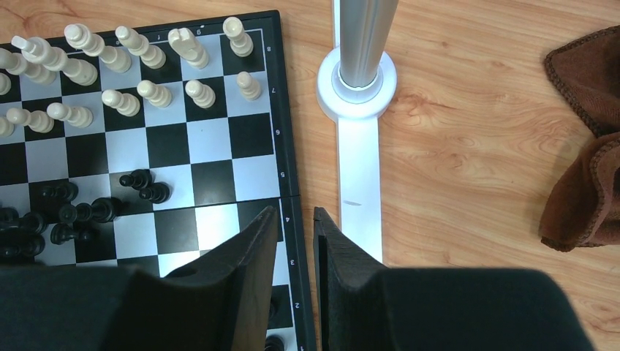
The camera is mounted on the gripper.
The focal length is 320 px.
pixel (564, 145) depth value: 24.6 centimetres
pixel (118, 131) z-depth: 23.7 centimetres
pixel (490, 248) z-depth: 24.4 centimetres
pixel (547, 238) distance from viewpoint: 22.8 centimetres
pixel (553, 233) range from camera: 22.7 centimetres
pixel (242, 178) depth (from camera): 23.4 centimetres
